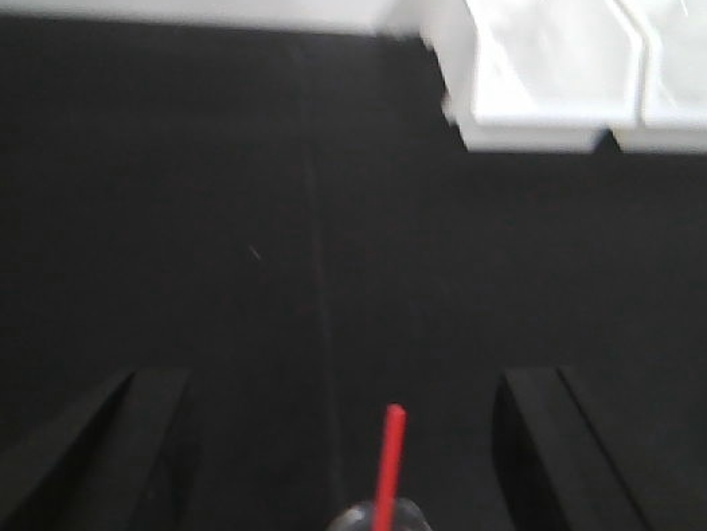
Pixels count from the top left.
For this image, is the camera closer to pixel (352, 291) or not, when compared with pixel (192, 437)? nope
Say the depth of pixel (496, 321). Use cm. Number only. 50.8
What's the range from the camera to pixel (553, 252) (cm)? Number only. 56.2
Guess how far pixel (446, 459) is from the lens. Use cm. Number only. 43.4
